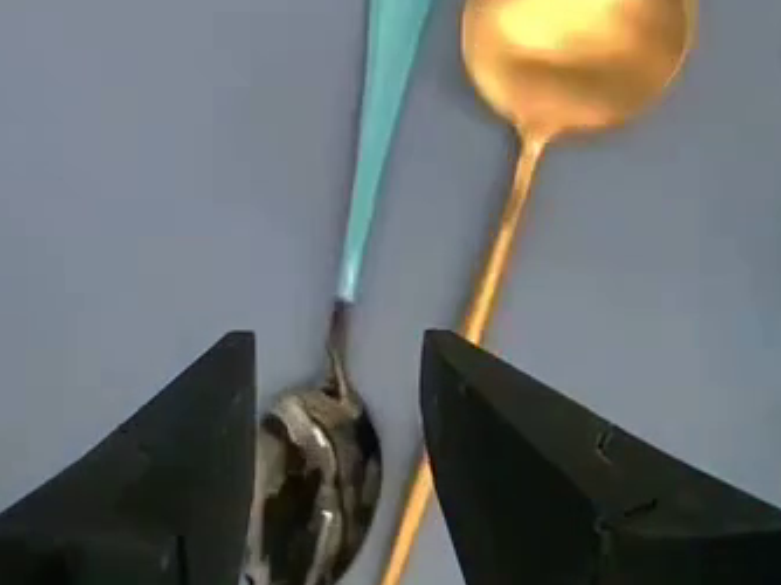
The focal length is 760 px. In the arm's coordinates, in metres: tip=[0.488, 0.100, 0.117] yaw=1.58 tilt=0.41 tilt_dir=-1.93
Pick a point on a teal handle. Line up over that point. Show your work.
Teal handle: pixel (368, 181)
Spot straight below the gripper: (470, 230)
Gap right in the picture ≈ -0.028 m
Gap up in the picture ≈ 0.013 m
Picture right, in the arm's axes = (cos(yaw), sin(yaw)) = (cos(1.58), sin(1.58)) = (-0.009, 1.000)
Picture up, in the arm's axes = (-sin(yaw), cos(yaw)) = (-1.000, -0.009)
Move = gap right × picture right + gap up × picture up = -0.028 × (-0.009, 1.000) + 0.013 × (-1.000, -0.009) = (-0.013, -0.028) m
Goal = tip + move = (0.488, 0.100) + (-0.013, -0.028) = (0.475, 0.072) m
Distance to move = √((-0.013)² + (-0.028)²) = 0.031 m
Lined up already (within 0.02 m)? 0.031 ≥ 0.02, so no
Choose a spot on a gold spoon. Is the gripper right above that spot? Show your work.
Gold spoon: pixel (562, 83)
Spot straight below the gripper: (470, 230)
Gap right in the picture ≈ 0.020 m
Gap up in the picture ≈ 0.040 m
Picture right, in the arm's axes = (cos(yaw), sin(yaw)) = (cos(1.58), sin(1.58)) = (-0.009, 1.000)
Picture up, in the arm's axes = (-sin(yaw), cos(yaw)) = (-1.000, -0.009)
Move = gap right × picture right + gap up × picture up = 0.020 × (-0.009, 1.000) + 0.040 × (-1.000, -0.009) = (-0.040, 0.020) m
Goal = tip + move = (0.488, 0.100) + (-0.040, 0.020) = (0.448, 0.120) m
Distance to move = √((-0.040)² + 0.020²) = 0.045 m
Lined up (within 0.02 m)? 0.045 ≥ 0.02, so no
